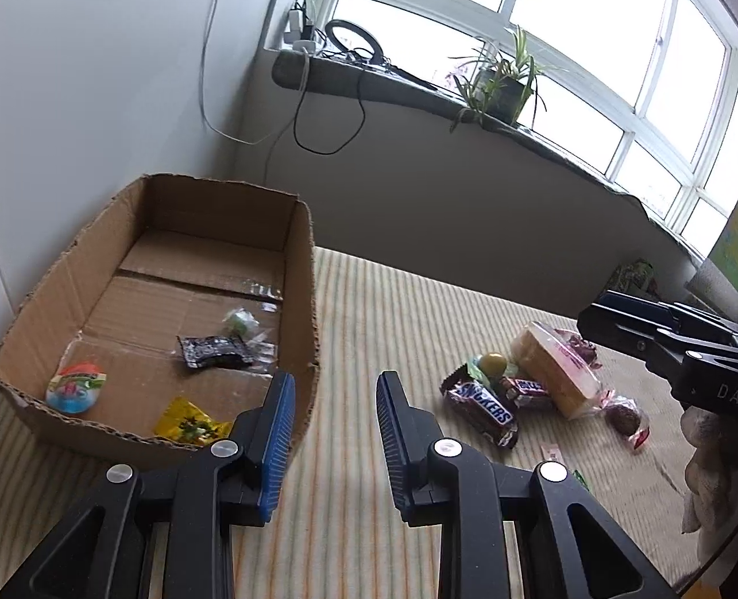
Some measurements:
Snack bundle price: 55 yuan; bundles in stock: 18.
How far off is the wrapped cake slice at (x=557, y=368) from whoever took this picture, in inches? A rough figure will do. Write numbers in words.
twelve inches
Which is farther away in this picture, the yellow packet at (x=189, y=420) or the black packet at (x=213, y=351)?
the black packet
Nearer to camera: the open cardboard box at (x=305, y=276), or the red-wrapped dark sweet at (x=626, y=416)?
the open cardboard box
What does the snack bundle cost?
55 yuan
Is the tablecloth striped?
Yes, it is
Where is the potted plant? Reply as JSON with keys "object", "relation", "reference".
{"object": "potted plant", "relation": "on", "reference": "windowsill"}
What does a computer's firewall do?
Filters network traffic
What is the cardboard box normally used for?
Storing or carrying things
